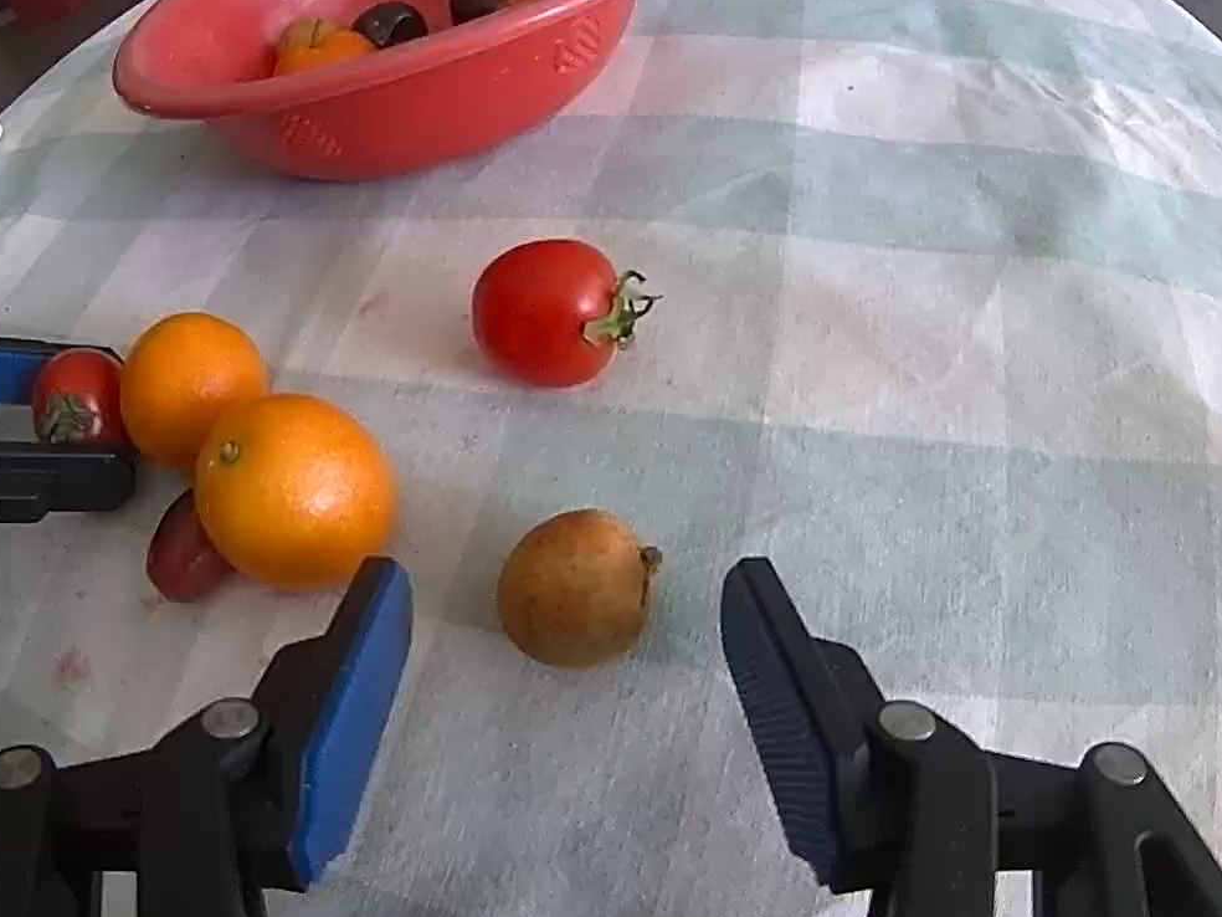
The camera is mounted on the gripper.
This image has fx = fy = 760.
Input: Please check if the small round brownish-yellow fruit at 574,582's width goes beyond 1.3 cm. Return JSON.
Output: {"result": true}
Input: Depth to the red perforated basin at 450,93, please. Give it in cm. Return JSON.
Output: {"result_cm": 18.0}
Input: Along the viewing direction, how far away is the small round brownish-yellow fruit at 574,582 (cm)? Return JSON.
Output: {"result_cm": 11.9}
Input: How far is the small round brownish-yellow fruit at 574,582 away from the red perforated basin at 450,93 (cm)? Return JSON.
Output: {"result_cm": 12.4}
